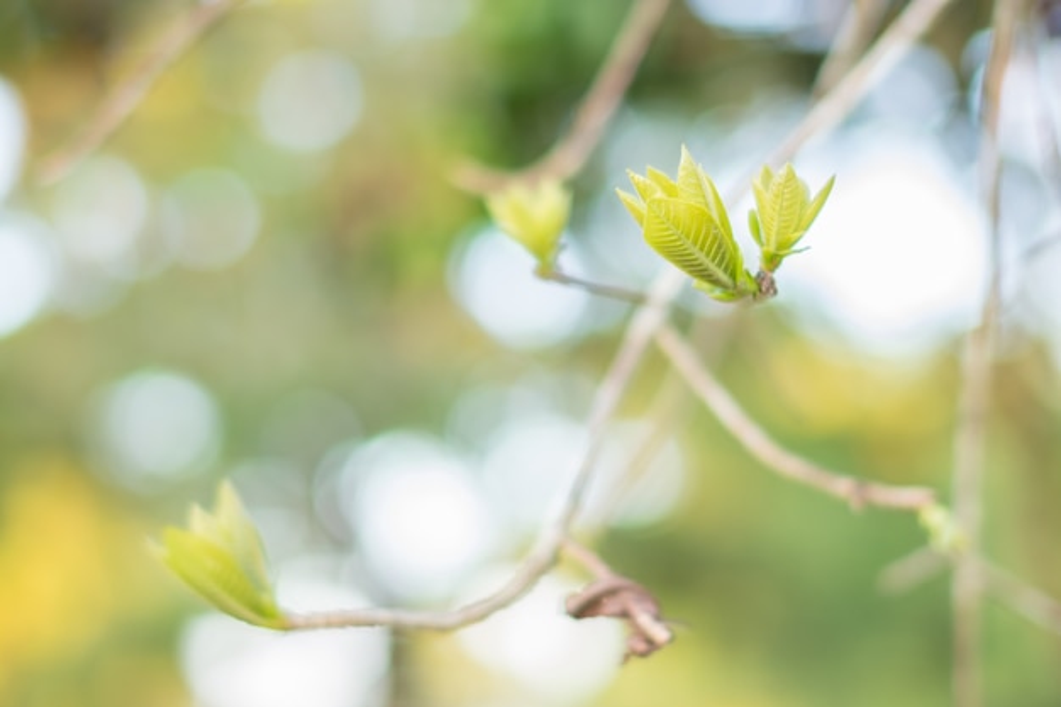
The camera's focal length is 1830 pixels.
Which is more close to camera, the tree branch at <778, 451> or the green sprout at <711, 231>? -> The green sprout
